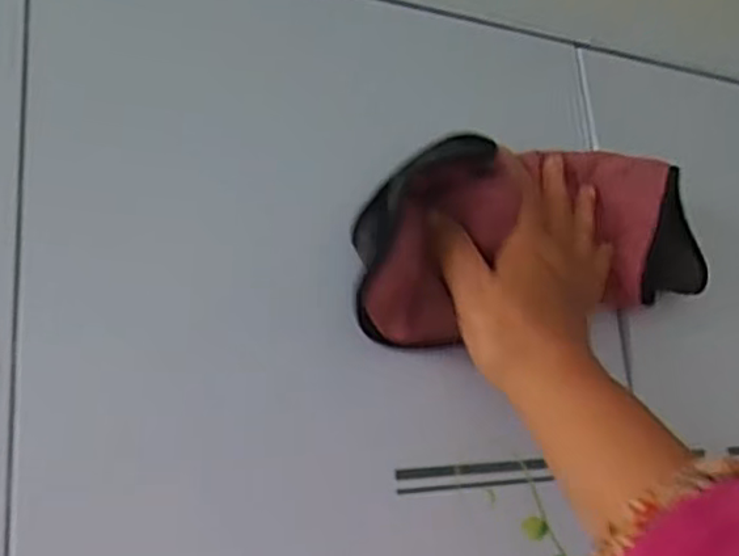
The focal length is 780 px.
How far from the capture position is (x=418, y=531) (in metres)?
0.83

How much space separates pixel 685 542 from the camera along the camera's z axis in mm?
312

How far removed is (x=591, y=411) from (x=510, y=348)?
0.05 meters

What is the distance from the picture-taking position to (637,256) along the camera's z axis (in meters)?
0.49

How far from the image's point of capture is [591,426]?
369 mm

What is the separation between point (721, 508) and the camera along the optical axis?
0.32 meters

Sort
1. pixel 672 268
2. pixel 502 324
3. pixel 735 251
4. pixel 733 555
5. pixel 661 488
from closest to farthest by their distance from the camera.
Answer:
1. pixel 733 555
2. pixel 661 488
3. pixel 502 324
4. pixel 672 268
5. pixel 735 251

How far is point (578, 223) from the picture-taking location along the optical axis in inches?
19.20

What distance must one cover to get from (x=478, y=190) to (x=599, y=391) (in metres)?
0.13

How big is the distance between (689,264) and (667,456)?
0.670 feet

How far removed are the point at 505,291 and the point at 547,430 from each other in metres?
0.07

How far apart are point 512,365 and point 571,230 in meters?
0.12

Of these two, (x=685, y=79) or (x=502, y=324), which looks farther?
(x=685, y=79)

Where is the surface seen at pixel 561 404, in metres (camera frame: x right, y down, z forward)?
(0.093, 0.061, 0.381)

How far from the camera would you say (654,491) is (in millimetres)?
340

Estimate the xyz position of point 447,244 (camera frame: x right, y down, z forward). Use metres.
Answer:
(0.042, -0.018, 0.427)

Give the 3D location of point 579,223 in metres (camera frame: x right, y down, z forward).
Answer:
(0.131, -0.034, 0.487)

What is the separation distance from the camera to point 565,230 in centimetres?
47.3

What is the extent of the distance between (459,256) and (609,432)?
0.12 m

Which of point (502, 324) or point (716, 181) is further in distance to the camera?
point (716, 181)

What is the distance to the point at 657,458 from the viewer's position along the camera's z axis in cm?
35.1

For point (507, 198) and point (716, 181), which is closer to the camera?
point (507, 198)

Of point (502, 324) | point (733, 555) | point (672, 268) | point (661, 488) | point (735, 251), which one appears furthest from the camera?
point (735, 251)
